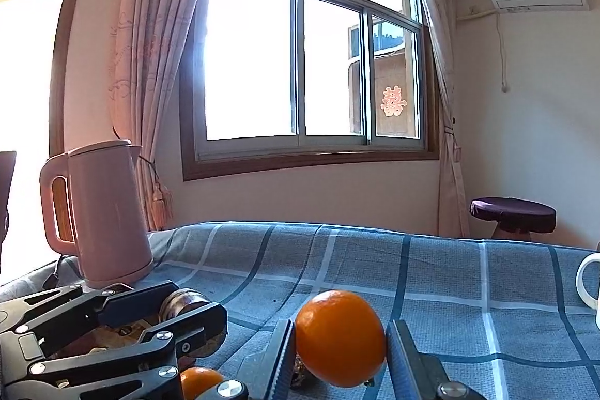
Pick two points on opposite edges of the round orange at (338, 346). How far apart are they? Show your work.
True size ≈ 3.8 cm
Endpoints: (338, 387), (339, 290)
Size in pixels = √((339 − 338)² + (387 − 290)²) = 97 px
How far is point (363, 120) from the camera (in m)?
1.840
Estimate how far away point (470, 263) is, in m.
0.378
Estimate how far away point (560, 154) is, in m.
1.838
